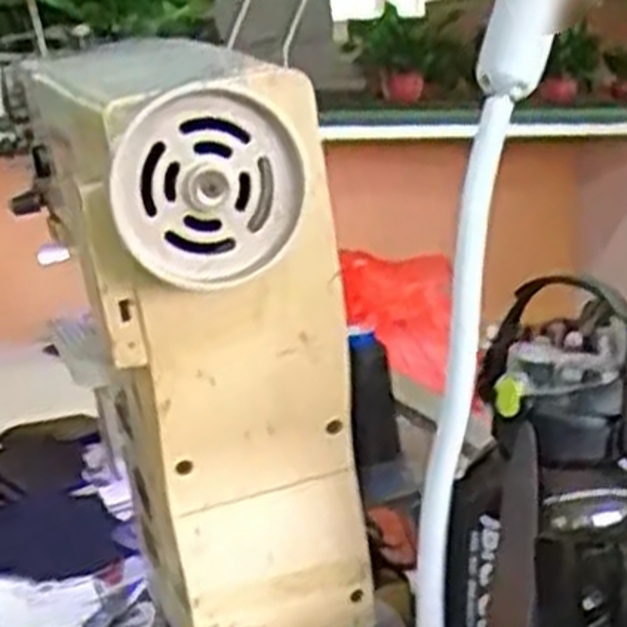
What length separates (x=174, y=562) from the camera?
765mm

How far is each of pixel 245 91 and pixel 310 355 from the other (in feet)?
0.600

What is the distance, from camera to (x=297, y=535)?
30.21 inches

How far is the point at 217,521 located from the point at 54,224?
0.432m

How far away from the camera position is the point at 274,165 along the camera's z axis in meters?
0.661

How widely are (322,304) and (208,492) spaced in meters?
0.147

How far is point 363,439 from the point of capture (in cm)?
81.5

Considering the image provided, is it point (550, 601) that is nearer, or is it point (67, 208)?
point (550, 601)

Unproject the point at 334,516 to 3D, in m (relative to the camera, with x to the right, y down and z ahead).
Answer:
(0.014, 0.139, 0.775)

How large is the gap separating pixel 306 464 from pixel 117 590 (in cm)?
24.8

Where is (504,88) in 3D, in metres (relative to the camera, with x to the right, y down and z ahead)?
(0.112, -0.132, 0.672)

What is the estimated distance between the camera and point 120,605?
889 millimetres

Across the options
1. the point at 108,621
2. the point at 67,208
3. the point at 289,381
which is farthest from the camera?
the point at 67,208

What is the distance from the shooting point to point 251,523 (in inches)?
29.80

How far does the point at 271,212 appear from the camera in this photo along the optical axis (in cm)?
66.8

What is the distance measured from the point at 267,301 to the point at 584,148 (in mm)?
1880

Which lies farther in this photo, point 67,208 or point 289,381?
point 67,208

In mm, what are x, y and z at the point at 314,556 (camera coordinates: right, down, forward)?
(1, 167, 774)

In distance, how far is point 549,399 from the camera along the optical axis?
0.695 meters

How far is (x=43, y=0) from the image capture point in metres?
1.963

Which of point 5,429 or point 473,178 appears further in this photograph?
point 5,429

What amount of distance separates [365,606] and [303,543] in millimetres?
74

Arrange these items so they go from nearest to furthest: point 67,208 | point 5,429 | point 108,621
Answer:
point 108,621
point 67,208
point 5,429
